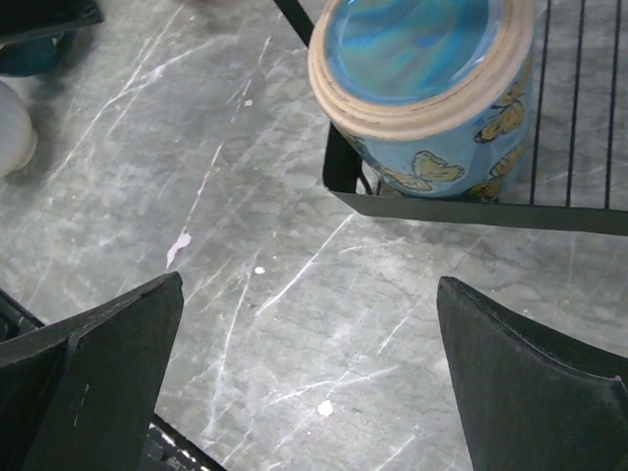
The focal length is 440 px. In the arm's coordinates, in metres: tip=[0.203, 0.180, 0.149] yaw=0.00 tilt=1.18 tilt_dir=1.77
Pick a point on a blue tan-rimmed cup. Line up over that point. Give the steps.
Blue tan-rimmed cup: pixel (421, 52)
Going straight down, the gripper lands at: (410, 312)
Offset right in the picture: about 0.043 m
Offset up in the picture: about 0.079 m
Picture right, in the arm's axes = (cos(yaw), sin(yaw)) = (cos(0.00), sin(0.00)) = (1.000, 0.000)
Picture up, in the arm's axes = (-sin(yaw), cos(yaw)) = (0.000, 1.000)
Move = offset right * picture right + offset up * picture up = 0.043 * (1.000, 0.000) + 0.079 * (0.000, 1.000) = (0.043, 0.079) m
New position = tip + move = (0.203, 0.180) + (0.043, 0.079) = (0.246, 0.259) m
Length of the move = sqrt(0.043^2 + 0.079^2) = 0.090 m
Lined up before the move (within 0.02 m)? 0.090 >= 0.02, so no
